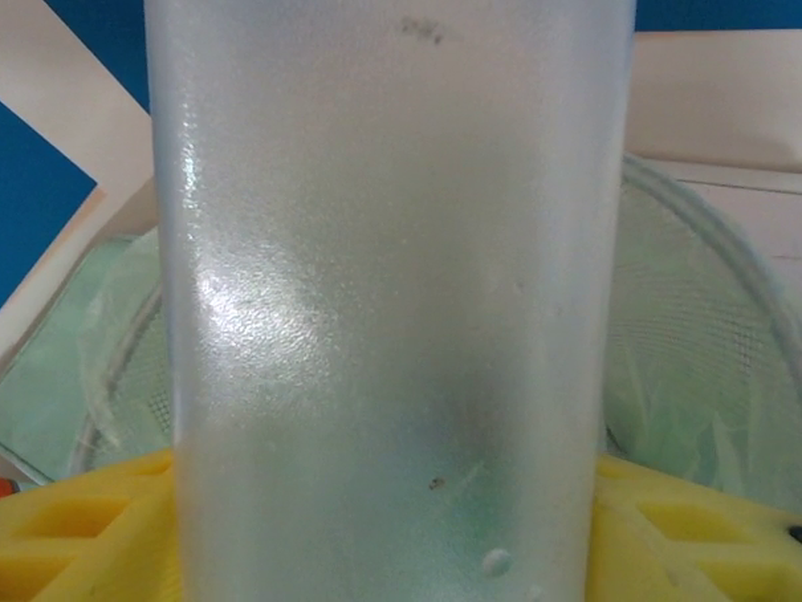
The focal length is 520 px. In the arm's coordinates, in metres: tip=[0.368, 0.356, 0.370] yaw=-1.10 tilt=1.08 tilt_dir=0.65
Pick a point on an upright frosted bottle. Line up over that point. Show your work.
Upright frosted bottle: pixel (391, 231)
Where the gripper would land: (382, 470)
Gap right in the image: about 0.018 m
Gap up in the image: about 0.011 m
Image right, in the arm's axes = (cos(yaw), sin(yaw)) = (cos(-1.10), sin(-1.10)) = (0.454, -0.891)
Image up, in the arm's axes = (-sin(yaw), cos(yaw)) = (0.891, 0.454)
Move = gap right * image right + gap up * image up = 0.018 * (0.454, -0.891) + 0.011 * (0.891, 0.454) = (0.018, -0.011) m
Goal = tip + move = (0.368, 0.356) + (0.018, -0.011) = (0.386, 0.345) m
Distance to move = sqrt(0.018^2 + (-0.011)^2) = 0.021 m
Lined up to begin with (within 0.02 m)? 0.021 >= 0.02, so no
